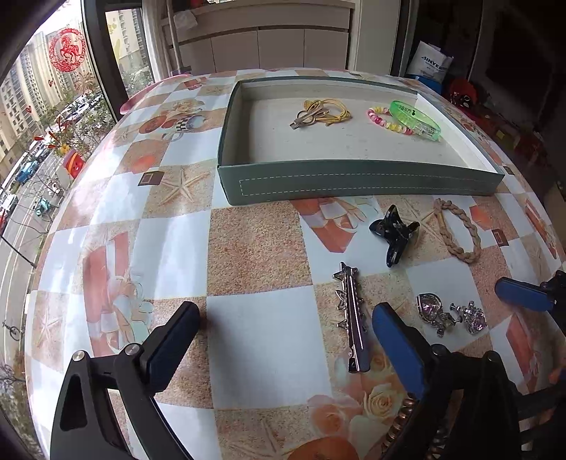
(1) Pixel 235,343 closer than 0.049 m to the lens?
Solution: No
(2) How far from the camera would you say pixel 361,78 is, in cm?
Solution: It's about 35.5 cm away.
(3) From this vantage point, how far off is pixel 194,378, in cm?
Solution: Its depth is about 9.5 cm.
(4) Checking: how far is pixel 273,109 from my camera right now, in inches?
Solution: It's about 9.5 in away.
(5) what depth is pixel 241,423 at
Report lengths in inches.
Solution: Around 3.3 in.
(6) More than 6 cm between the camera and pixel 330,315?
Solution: Yes
